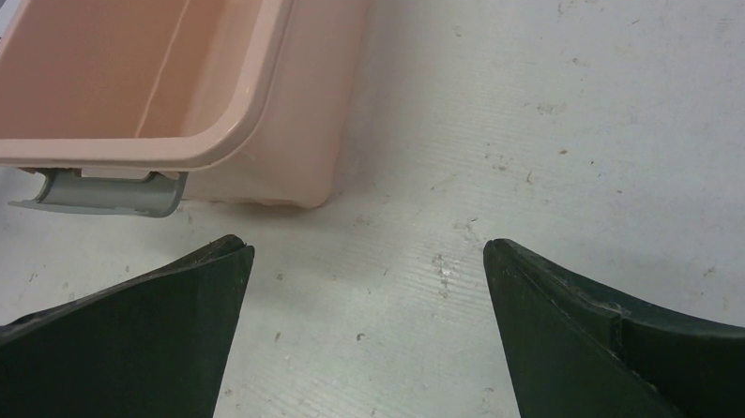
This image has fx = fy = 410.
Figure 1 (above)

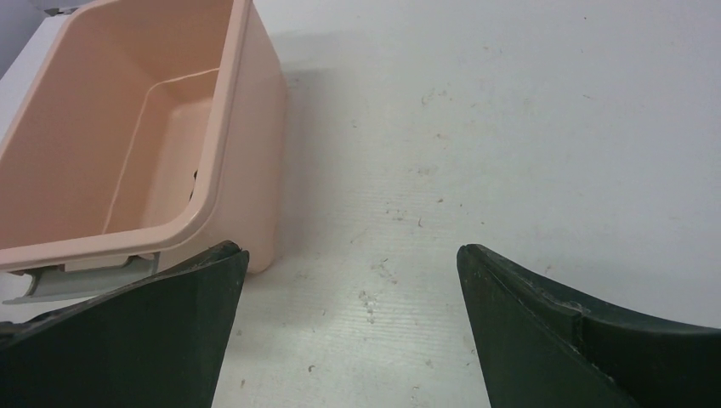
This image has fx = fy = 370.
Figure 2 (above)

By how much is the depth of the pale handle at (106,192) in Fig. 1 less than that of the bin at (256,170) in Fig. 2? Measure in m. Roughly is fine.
0.09 m
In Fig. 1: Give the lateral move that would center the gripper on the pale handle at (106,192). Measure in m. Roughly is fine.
0.15 m to the left
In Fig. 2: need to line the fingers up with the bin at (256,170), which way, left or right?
Left
